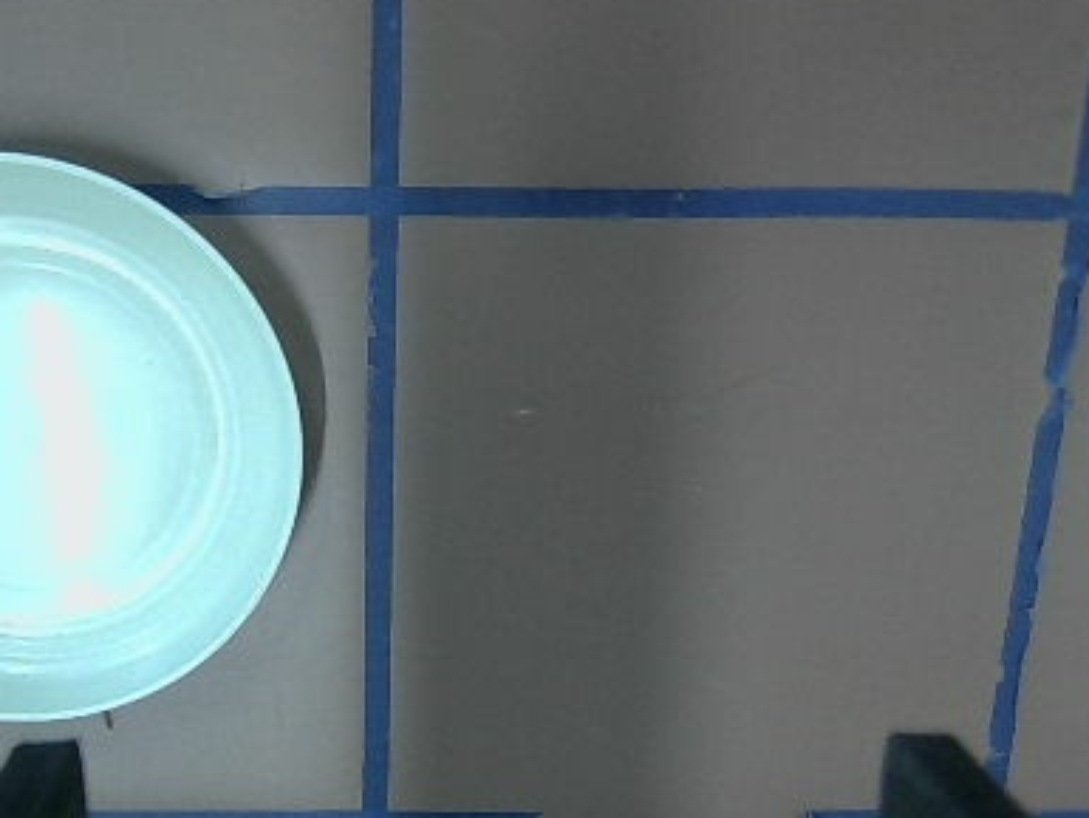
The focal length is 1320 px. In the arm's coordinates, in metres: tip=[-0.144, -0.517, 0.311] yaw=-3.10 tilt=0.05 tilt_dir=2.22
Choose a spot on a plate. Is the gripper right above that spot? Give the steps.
Plate: pixel (7, 442)
Spot straight below the gripper: (412, 344)
Offset right in the image ≈ -0.143 m
Offset up in the image ≈ -0.031 m
Image right, in the arm's axes = (cos(yaw), sin(yaw)) = (cos(-3.10), sin(-3.10)) = (-0.999, -0.042)
Image up, in the arm's axes = (-sin(yaw), cos(yaw)) = (0.042, -0.999)
Move = offset right * image right + offset up * image up = -0.143 * (-0.999, -0.042) + (-0.031) * (0.042, -0.999) = (0.142, 0.037) m
Target = tip + move = (-0.144, -0.517) + (0.142, 0.037) = (-0.002, -0.480) m
Length of the move = sqrt(0.142^2 + 0.037^2) = 0.147 m
Lined up (within 0.02 m)? 0.147 >= 0.02, so no
